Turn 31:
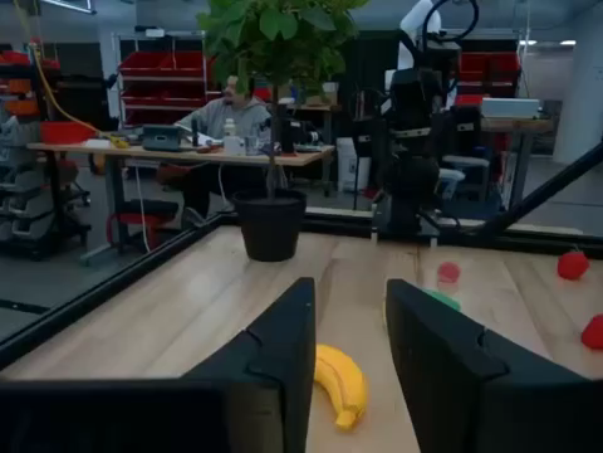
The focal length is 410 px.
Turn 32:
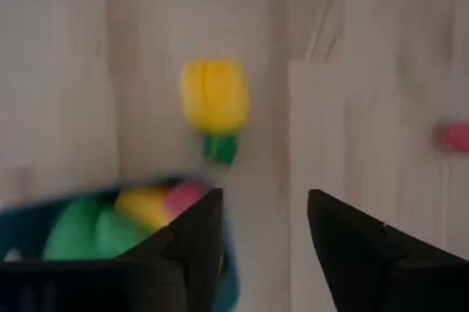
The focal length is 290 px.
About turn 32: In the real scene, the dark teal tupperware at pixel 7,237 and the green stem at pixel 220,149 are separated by 5.9 inches, point to point.
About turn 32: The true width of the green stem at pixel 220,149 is 1.0 inches.
